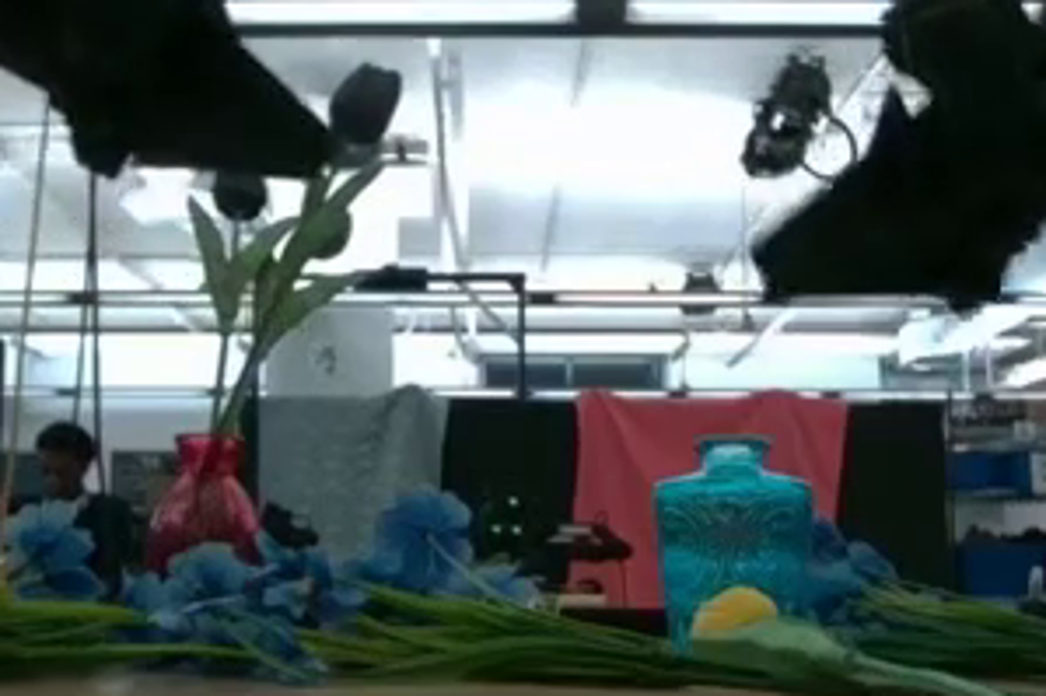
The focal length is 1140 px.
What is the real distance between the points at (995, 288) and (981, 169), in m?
0.144
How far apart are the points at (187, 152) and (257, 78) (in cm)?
5.8
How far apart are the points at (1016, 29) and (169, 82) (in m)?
0.313
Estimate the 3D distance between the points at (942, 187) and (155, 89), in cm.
27.5
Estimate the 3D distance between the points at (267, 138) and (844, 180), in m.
0.218
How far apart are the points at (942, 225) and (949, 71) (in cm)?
5.7
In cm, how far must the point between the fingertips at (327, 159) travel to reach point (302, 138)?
2.7
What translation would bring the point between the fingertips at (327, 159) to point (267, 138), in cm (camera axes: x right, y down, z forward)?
-1.8, 0.1, -3.4
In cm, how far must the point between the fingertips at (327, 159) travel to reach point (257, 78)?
4.9
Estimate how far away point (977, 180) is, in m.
0.367
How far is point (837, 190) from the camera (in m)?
0.433
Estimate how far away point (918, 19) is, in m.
0.373
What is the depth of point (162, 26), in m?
0.395
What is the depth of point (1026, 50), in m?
0.422
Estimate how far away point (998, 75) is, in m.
0.361
